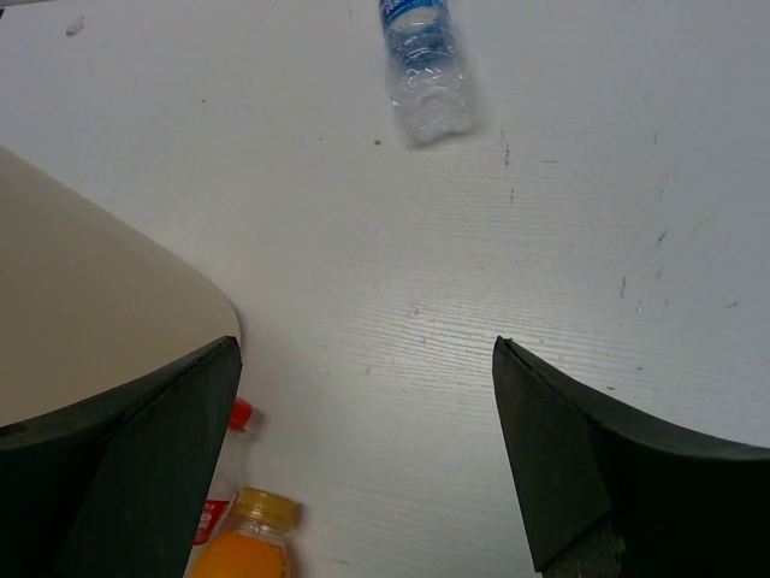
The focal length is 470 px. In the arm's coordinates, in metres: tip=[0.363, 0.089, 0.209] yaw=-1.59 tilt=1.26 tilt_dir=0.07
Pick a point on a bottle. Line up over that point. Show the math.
Bottle: pixel (249, 547)
Going straight down, the gripper lands at: (454, 417)
Offset right in the picture ~ -0.126 m
Offset up in the picture ~ -0.081 m
Picture right, in the arm's axes = (cos(yaw), sin(yaw)) = (cos(-1.59), sin(-1.59)) = (-0.019, -1.000)
Picture up, in the arm's axes = (-sin(yaw), cos(yaw)) = (1.000, -0.019)
Move = offset right * picture right + offset up * picture up = -0.126 * (-0.019, -1.000) + (-0.081) * (1.000, -0.019) = (-0.079, 0.128) m
Target = tip + move = (0.363, 0.089) + (-0.079, 0.128) = (0.284, 0.217) m
Distance to move = sqrt((-0.079)**2 + 0.128**2) = 0.150 m
Already lined up (within 0.02 m)? 0.150 >= 0.02, so no
